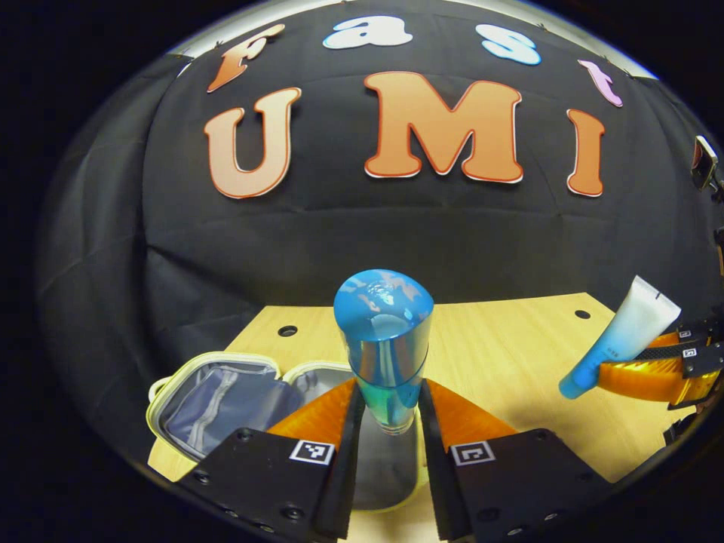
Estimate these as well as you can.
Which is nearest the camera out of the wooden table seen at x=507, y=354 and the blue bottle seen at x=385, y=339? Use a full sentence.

Of the wooden table seen at x=507, y=354 and the blue bottle seen at x=385, y=339, the one in front from the camera's view is the blue bottle.

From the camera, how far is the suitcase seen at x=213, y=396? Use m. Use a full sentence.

The suitcase seen at x=213, y=396 appears at a camera distance of 0.335 metres.

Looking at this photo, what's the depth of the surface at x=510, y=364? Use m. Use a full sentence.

In this image, the depth of the surface at x=510, y=364 is roughly 0.385 metres.

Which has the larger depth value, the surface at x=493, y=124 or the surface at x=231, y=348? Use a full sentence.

Comparing the surface at x=231, y=348 and the surface at x=493, y=124, the more distant object is the surface at x=231, y=348.

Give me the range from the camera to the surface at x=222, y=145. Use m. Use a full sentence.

The surface at x=222, y=145 sits 0.476 metres from the camera.

